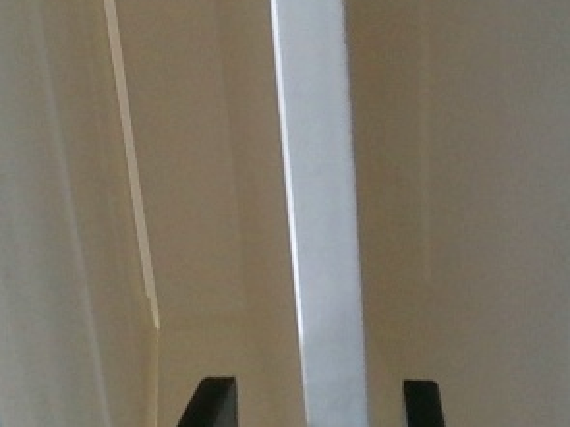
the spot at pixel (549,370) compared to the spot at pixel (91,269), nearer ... spot at pixel (549,370)
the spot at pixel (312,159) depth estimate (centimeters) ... 13
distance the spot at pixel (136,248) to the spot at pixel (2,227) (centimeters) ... 30
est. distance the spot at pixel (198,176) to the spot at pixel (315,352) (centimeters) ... 34
